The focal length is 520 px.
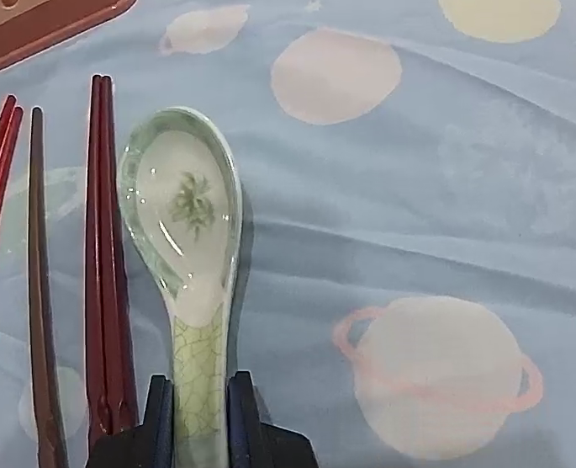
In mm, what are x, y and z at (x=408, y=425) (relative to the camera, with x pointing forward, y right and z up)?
(114, 29, -44)

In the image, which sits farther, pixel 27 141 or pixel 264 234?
pixel 27 141

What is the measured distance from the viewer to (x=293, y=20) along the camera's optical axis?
0.20 m

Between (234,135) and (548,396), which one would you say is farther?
(234,135)

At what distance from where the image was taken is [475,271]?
13.1 cm

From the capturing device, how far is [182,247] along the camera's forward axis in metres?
0.15

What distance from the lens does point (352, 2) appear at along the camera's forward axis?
0.20 metres

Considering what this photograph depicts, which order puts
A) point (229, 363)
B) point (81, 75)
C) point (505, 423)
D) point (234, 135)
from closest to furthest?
point (505, 423) → point (229, 363) → point (234, 135) → point (81, 75)

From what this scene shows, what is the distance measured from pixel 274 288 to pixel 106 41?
0.523 ft

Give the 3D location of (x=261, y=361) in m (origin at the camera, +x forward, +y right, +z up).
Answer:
(0.129, -0.006, -0.032)

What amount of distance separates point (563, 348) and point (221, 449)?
0.09m

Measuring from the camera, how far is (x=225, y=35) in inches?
8.10

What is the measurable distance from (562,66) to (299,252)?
0.12m

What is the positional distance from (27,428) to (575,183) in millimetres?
176

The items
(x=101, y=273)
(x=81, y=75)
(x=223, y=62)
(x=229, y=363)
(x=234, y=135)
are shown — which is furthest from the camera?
(x=81, y=75)

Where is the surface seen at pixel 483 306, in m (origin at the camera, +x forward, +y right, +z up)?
(0.126, 0.050, -0.018)

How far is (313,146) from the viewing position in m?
0.16

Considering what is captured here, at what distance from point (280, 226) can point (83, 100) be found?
0.11 metres

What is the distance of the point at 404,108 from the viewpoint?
165 mm

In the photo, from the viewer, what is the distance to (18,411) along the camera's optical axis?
0.13 metres

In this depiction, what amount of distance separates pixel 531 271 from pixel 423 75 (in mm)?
79

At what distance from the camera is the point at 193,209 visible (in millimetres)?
151

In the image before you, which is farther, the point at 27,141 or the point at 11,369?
the point at 27,141
